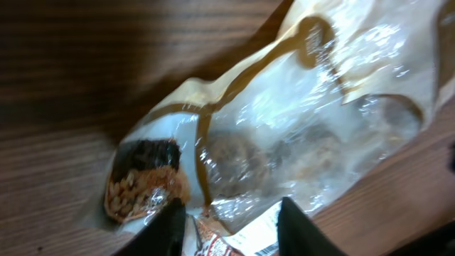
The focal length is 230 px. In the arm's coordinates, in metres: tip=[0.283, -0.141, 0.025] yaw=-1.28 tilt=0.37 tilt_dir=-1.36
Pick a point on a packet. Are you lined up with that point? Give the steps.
Packet: pixel (266, 134)
Where the gripper would land: (211, 180)
Error right in the image ≈ 0.034 m
Error up in the image ≈ 0.014 m
Image right, in the arm's axes = (cos(yaw), sin(yaw)) = (cos(-1.28), sin(-1.28)) = (0.287, -0.958)
Image up, in the arm's axes = (-sin(yaw), cos(yaw)) = (0.958, 0.287)
Move = error right · image right + error up · image up = 0.034 · (0.287, -0.958) + 0.014 · (0.958, 0.287) = (0.023, -0.029) m
New position = tip + move = (0.283, -0.141) + (0.023, -0.029) = (0.306, -0.170) m
Distance to move = √(0.023² + (-0.029)²) = 0.037 m
Lined up (within 0.02 m)? 0.037 ≥ 0.02, so no
